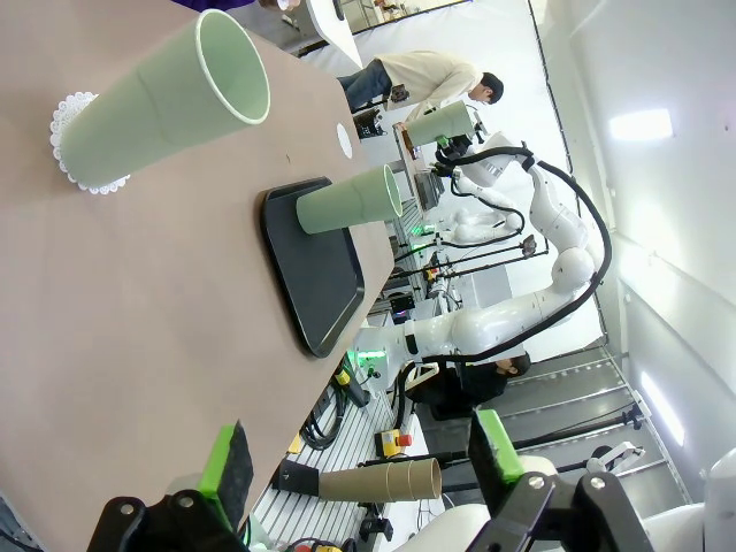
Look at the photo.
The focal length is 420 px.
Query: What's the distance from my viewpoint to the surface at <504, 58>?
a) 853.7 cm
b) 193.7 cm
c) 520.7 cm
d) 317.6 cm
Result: d
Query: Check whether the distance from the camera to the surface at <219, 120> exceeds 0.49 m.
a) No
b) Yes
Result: a
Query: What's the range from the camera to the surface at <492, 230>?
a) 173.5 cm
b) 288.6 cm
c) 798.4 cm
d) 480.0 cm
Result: b
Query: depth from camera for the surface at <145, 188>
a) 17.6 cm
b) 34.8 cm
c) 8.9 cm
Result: b
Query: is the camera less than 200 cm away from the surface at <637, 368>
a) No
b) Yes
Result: a
